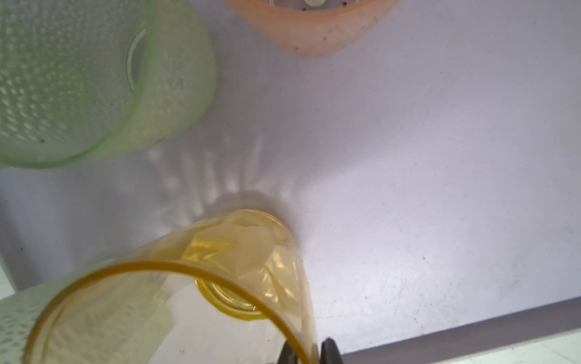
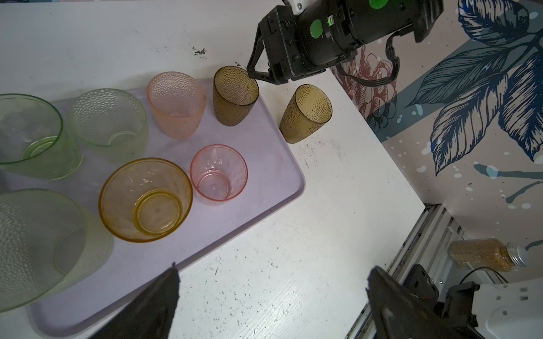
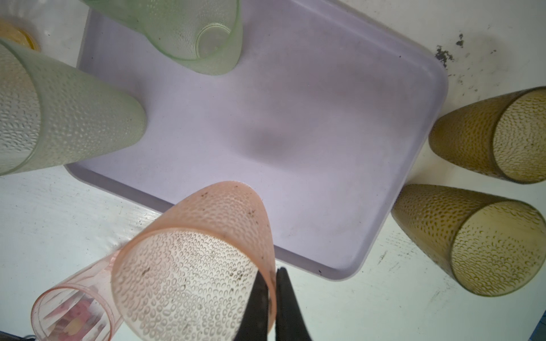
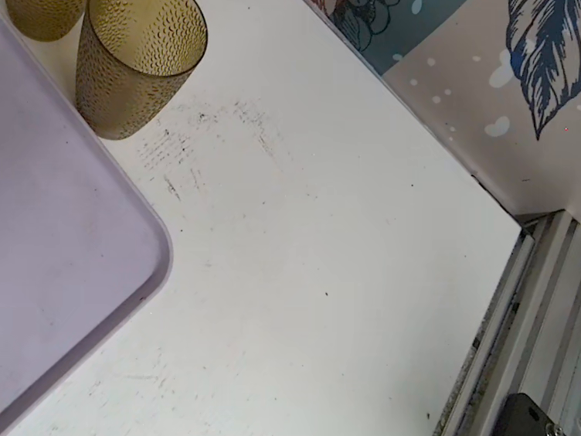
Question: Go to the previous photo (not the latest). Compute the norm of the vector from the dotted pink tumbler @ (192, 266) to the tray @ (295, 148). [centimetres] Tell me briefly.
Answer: That's roughly 15.2cm.

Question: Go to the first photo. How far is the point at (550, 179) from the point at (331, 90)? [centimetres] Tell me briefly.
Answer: 12.4cm or so.

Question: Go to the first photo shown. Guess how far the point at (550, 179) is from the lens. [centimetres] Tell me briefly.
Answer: I'd estimate 13.5cm.

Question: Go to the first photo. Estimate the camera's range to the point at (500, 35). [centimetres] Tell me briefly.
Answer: 12.8cm or so.

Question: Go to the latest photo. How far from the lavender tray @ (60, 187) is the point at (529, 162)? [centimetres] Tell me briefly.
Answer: 47.8cm

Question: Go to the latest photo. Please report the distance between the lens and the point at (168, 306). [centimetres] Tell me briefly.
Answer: I'd estimate 34.9cm.

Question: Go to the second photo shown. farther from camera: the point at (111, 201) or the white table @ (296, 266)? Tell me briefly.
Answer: The white table @ (296, 266), it's more distant.

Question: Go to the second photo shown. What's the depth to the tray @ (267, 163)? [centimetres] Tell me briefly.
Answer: Somewhere near 37.6cm.

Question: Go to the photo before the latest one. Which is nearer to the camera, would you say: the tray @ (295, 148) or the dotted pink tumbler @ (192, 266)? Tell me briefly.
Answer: The dotted pink tumbler, by the look of it.

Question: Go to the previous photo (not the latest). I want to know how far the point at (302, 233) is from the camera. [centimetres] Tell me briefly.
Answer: It's 24.4cm away.

